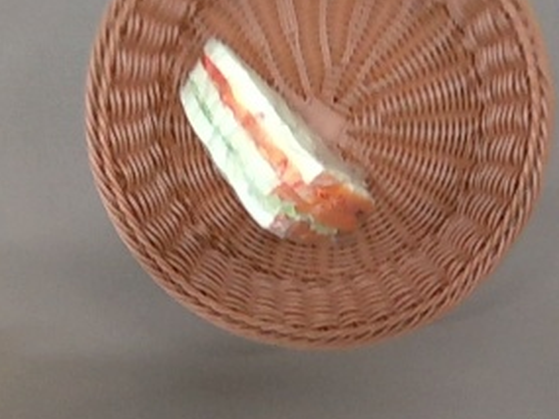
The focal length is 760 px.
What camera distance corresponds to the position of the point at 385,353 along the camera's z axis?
572 mm

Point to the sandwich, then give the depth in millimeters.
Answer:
(269,151), 439 millimeters

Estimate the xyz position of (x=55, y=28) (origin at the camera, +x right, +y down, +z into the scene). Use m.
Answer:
(-0.151, -0.121, 0.543)

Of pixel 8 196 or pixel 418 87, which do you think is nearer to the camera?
pixel 418 87

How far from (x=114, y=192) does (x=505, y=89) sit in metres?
0.260

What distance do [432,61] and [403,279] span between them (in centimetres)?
14.7

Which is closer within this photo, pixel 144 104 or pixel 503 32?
pixel 503 32

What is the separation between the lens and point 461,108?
1.715ft

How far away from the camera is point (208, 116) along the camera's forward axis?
1.605 ft

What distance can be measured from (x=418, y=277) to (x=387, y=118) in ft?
0.361

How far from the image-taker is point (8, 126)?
1.828ft

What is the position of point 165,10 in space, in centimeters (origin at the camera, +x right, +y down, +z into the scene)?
(-7.1, -12.3, 50.4)

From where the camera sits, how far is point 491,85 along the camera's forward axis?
511 mm

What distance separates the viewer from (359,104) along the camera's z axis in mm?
523

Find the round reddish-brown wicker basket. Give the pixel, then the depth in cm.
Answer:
(465, 51), 51.5 cm

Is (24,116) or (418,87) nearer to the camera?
(418,87)

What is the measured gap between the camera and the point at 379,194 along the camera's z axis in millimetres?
532

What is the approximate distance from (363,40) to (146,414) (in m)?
0.325

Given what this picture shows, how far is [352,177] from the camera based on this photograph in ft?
1.617
